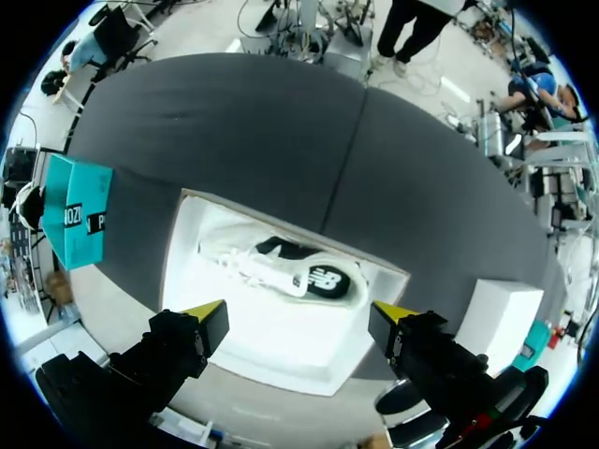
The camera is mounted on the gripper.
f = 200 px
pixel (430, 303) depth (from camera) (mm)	377
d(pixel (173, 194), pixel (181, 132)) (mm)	145
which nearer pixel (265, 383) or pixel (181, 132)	pixel (265, 383)
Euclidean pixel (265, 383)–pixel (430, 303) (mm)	404
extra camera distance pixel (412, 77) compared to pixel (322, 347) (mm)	640
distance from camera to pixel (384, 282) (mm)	328
